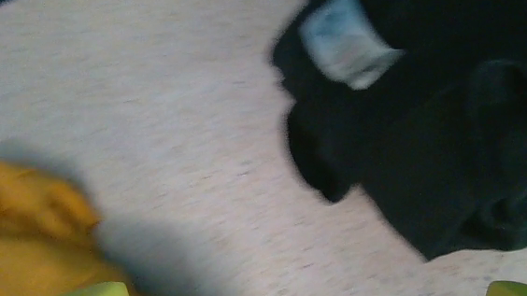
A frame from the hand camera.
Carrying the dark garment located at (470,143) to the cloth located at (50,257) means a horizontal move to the left in the frame.
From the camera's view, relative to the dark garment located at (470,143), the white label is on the left.
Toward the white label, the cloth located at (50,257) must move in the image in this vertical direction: up.
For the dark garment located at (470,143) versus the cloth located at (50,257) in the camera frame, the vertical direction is up.
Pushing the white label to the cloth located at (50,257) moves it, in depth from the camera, farther
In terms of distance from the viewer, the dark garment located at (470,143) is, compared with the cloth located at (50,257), closer.
